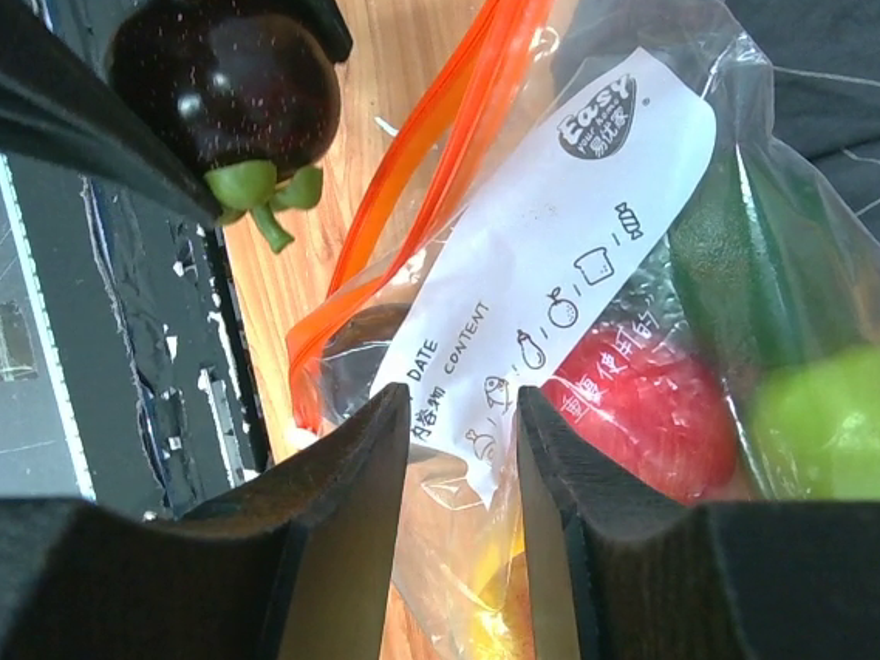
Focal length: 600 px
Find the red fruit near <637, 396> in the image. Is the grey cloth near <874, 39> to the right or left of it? right
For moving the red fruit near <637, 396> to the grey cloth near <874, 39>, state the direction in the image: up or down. up
